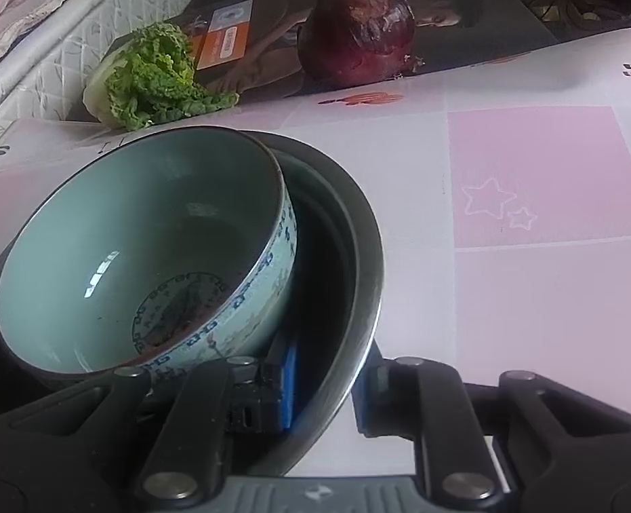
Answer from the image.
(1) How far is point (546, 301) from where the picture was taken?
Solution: about 19.6 cm
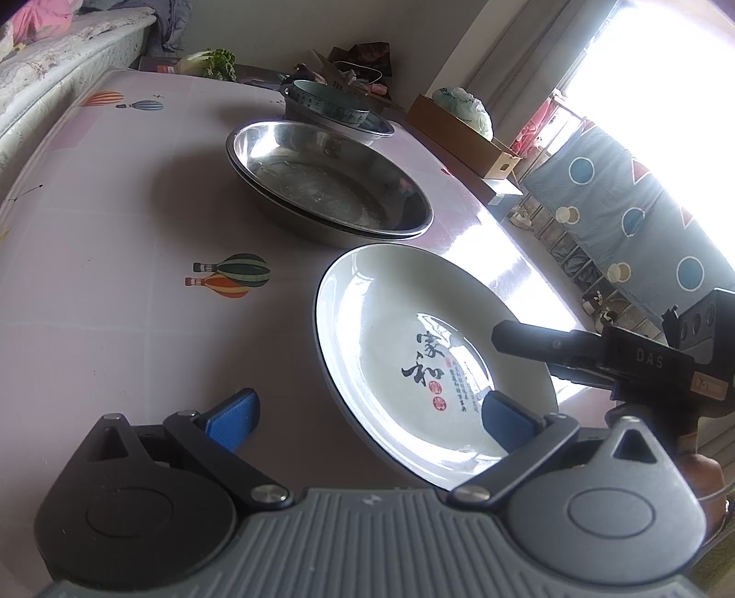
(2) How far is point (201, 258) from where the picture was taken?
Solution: about 20.1 cm
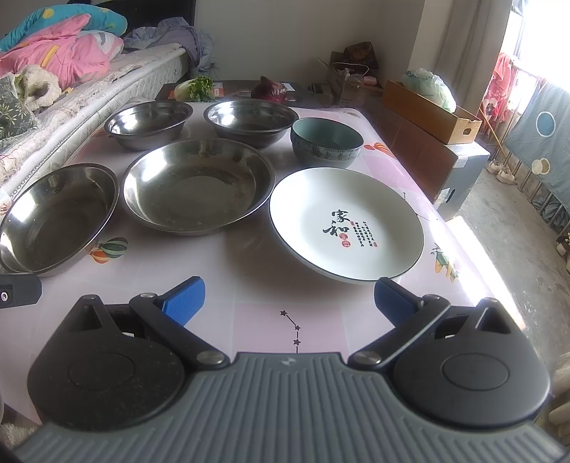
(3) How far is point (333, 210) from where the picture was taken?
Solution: about 34.5 cm
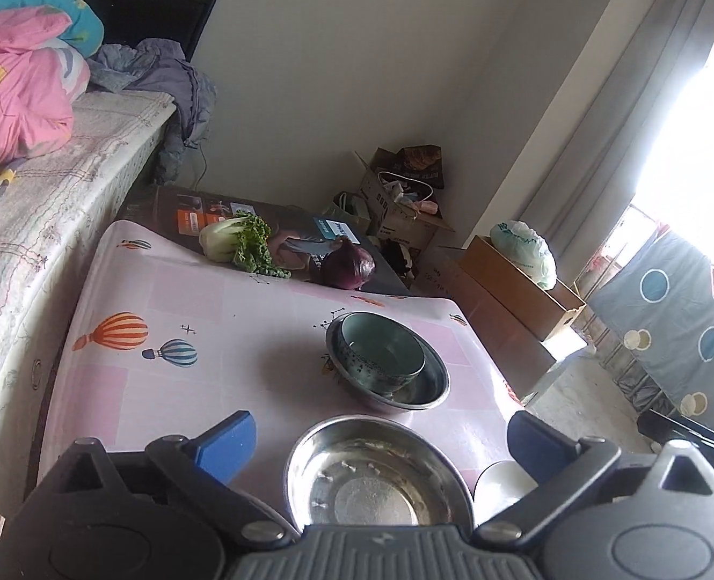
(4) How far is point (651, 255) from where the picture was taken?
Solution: about 209.3 cm
